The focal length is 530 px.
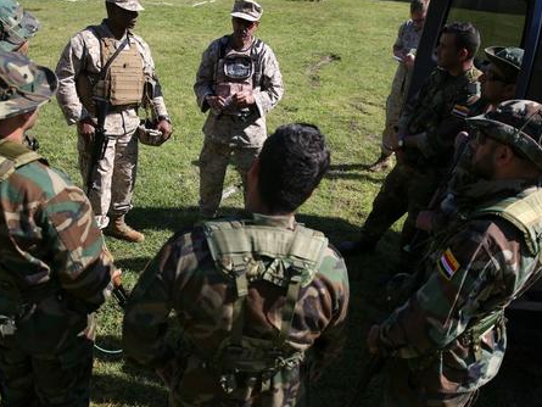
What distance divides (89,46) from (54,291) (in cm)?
242

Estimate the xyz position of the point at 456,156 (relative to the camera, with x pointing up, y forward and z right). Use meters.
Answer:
(0.30, 3.40, 1.17)

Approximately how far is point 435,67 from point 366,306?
2.05 m

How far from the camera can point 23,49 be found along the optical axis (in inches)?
134

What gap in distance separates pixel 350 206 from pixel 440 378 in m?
3.76

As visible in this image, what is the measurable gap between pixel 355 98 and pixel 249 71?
578 cm

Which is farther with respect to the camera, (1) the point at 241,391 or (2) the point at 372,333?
(2) the point at 372,333

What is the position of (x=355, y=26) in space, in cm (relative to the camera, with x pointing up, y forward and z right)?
(598, 1802, 283)

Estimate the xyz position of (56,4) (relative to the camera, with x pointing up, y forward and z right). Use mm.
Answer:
(6622, 17357, -7134)

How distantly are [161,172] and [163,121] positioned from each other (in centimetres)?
170

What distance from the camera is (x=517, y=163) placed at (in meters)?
2.08

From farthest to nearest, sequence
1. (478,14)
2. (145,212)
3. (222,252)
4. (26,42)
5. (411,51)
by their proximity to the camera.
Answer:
(411,51) → (145,212) → (478,14) → (26,42) → (222,252)

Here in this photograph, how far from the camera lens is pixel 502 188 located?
2087mm

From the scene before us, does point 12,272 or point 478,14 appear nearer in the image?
point 12,272

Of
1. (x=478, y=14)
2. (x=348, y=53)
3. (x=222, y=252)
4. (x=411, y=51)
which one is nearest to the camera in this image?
(x=222, y=252)

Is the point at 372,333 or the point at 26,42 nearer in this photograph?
the point at 372,333

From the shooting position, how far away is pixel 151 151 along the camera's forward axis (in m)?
6.77

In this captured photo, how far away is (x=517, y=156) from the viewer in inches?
81.3

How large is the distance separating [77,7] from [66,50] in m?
14.8

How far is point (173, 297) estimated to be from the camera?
1.83 m

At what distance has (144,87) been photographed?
4.45 m

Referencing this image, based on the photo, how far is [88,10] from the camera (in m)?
16.7

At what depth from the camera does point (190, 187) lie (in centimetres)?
603
